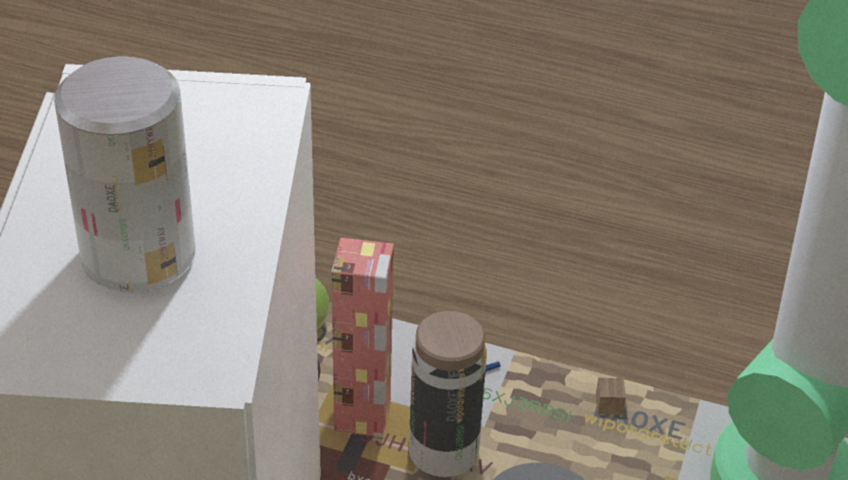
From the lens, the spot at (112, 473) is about three feet away.
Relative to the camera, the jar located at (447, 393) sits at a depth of four feet.
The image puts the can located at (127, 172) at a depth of three feet.
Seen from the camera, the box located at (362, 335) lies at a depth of four feet.
